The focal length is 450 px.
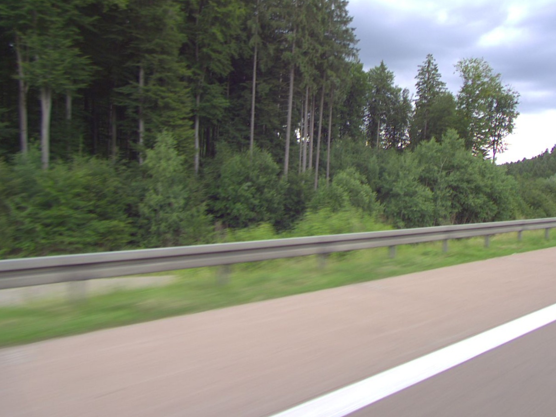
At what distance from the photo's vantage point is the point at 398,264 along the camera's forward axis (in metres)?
8.76

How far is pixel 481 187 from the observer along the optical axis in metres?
63.2

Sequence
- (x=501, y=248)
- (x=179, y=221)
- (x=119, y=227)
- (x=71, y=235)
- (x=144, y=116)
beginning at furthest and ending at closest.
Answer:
(x=144, y=116), (x=179, y=221), (x=119, y=227), (x=71, y=235), (x=501, y=248)

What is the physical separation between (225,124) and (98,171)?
78.7 feet

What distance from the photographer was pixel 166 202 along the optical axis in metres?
37.5

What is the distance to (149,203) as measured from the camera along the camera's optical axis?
36728 mm

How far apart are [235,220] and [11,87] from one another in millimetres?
31787

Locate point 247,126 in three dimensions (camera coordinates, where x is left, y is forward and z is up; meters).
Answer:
(3.94, 59.15, 10.29)

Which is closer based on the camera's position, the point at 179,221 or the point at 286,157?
the point at 179,221

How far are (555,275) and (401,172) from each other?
1863 inches

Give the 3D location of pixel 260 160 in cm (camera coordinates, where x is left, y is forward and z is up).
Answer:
(180, 4776, 483)

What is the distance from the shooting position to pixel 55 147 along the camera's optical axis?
156 feet

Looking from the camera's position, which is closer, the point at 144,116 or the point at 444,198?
the point at 144,116

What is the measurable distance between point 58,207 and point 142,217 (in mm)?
8066

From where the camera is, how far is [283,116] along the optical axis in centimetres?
6195

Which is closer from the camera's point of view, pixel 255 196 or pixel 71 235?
pixel 71 235

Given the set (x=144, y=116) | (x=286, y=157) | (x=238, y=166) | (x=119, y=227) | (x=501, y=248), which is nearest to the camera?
(x=501, y=248)

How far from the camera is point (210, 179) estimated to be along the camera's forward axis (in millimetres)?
44734

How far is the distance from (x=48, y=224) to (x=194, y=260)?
3036 cm

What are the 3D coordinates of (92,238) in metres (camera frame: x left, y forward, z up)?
(13.58, 34.33, -2.07)

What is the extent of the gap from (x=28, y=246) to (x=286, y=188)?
2784 cm

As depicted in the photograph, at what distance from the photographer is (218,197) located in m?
46.2

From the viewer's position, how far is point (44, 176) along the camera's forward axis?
30004 millimetres
